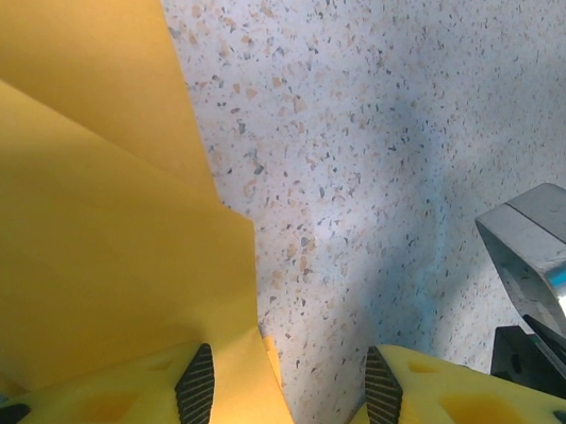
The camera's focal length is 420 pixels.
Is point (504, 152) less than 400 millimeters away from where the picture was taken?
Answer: yep
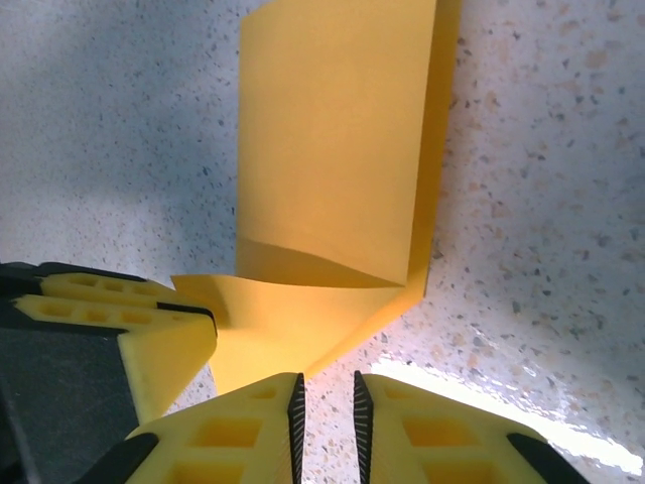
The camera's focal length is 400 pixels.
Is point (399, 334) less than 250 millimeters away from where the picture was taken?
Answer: yep
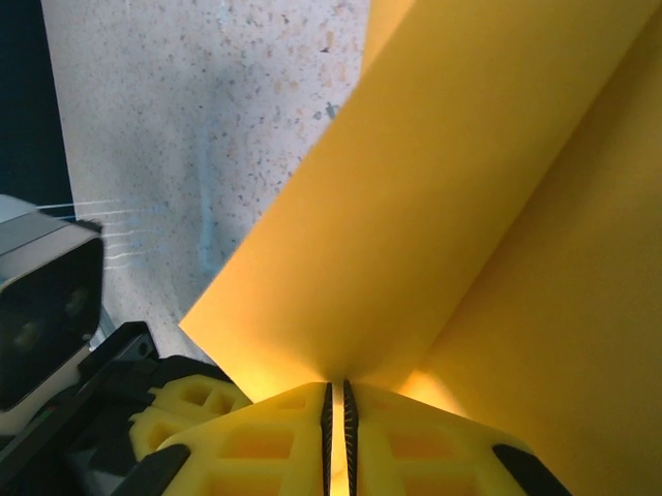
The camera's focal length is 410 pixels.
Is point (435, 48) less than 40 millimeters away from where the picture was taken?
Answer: nope
